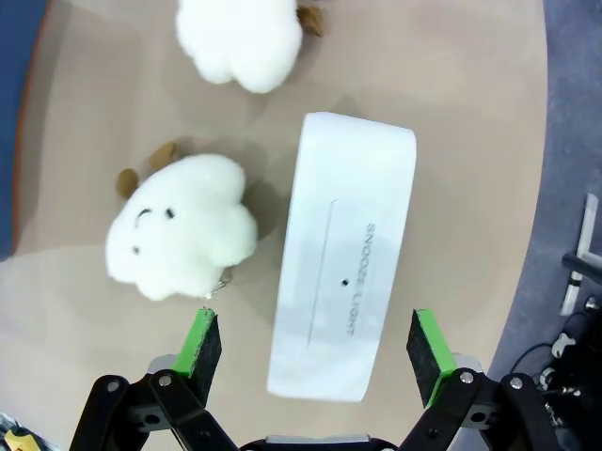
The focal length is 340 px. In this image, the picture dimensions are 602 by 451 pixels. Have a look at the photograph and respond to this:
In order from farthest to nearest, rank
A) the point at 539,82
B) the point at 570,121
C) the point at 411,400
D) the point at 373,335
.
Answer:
1. the point at 570,121
2. the point at 411,400
3. the point at 539,82
4. the point at 373,335

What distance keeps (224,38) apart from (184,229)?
106 mm

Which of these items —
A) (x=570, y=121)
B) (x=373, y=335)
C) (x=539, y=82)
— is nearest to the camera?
(x=373, y=335)

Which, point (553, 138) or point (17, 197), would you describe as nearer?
point (17, 197)

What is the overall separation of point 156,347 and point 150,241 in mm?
108

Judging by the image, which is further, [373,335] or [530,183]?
[530,183]

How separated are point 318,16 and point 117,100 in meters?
0.150

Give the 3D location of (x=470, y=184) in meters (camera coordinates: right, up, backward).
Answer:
(0.107, 0.030, -0.195)

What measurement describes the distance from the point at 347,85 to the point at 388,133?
7.8 cm

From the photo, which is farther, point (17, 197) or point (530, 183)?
point (17, 197)

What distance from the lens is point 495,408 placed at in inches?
3.55

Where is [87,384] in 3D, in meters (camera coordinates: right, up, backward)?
(-0.200, -0.143, -0.251)

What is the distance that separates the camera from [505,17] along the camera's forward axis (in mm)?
173

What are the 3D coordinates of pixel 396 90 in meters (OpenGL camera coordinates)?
(0.058, 0.087, -0.191)

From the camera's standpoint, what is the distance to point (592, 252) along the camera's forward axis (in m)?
1.023

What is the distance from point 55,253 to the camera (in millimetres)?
231

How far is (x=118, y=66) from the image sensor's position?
0.664 ft

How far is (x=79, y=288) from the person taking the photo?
0.234 meters

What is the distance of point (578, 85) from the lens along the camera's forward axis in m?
0.929

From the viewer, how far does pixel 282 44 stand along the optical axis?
0.162 metres

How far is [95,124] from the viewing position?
0.691ft

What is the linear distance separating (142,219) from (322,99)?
4.96 inches

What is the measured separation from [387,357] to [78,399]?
29.4 centimetres
